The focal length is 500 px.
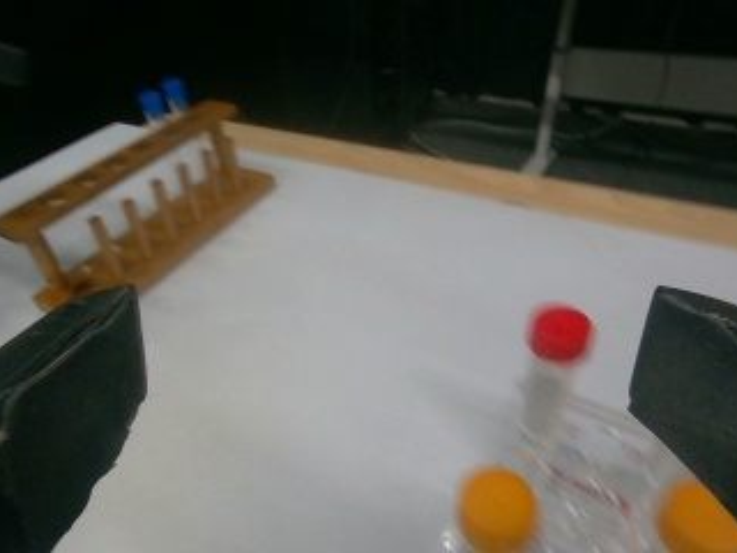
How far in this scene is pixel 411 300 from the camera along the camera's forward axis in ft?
1.238

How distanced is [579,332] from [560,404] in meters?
0.035

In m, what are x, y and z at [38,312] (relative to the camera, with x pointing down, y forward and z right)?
(0.029, 0.384, -0.266)

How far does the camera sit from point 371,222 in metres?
0.461

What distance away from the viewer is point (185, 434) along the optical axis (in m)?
0.294

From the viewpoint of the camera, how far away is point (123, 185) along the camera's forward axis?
53.9cm

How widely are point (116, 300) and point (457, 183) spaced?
500 millimetres

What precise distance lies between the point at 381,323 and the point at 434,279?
63mm

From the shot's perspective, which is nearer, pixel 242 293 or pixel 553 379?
pixel 553 379

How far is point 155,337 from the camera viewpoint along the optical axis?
1.171 ft

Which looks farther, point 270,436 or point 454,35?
point 454,35

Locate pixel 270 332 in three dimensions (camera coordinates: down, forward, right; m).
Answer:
(0.041, 0.357, -0.071)

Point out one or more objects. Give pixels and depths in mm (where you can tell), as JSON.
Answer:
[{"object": "red-capped tube", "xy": [560, 346], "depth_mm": 175}, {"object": "wooden rack", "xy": [134, 208]}]

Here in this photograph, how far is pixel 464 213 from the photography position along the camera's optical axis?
1.527 feet

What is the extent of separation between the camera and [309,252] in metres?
0.430

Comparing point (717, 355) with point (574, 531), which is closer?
point (717, 355)

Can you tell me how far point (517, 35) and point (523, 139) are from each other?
1.466 feet

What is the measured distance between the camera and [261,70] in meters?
1.679
